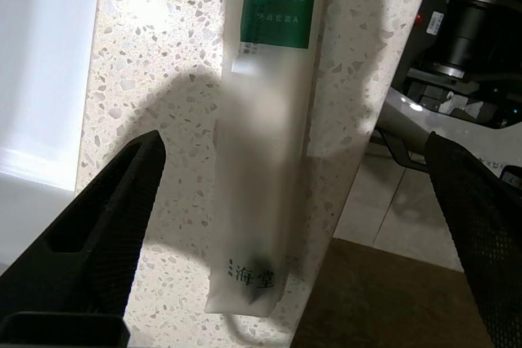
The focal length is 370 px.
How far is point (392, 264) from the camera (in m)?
1.110
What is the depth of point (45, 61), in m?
0.295
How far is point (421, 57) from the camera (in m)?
0.759
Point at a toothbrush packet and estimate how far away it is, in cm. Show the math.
Pixel: (265, 142)
Edge pixels: (215, 127), (304, 139)
Size in the image = √((304 − 215)² + (139 − 127)²) = 90 px
Physical size ≈ 3.9 cm
Distance = focal length × physical size / size in the image = 370 × 3.9 / 90 = 16.0 cm
